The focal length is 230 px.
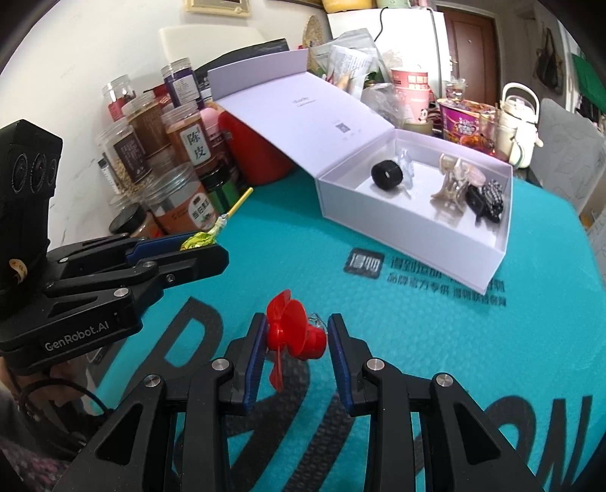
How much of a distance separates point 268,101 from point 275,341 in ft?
1.16

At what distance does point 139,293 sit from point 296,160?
24.0 centimetres

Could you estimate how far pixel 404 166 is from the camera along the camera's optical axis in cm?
29.0

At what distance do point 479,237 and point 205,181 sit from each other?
0.39 m

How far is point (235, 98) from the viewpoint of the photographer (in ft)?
0.98

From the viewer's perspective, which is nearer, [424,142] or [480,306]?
[480,306]

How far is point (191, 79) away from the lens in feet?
0.96

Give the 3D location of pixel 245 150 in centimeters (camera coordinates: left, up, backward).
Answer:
(8.7, 18.0, -35.5)

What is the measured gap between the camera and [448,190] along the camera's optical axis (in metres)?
0.25

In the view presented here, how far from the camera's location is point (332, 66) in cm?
47.1

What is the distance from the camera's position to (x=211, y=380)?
0.223 feet

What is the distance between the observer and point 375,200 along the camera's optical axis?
223 mm

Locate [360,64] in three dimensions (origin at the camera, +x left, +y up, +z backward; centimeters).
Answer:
(-15.5, 47.8, -41.4)

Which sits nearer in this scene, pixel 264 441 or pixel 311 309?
pixel 264 441

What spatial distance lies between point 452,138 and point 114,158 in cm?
63.3

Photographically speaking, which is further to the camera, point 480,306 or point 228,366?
point 480,306

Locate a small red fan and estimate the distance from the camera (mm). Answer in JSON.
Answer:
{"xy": [289, 331], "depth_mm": 98}

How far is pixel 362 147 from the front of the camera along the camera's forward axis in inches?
11.94
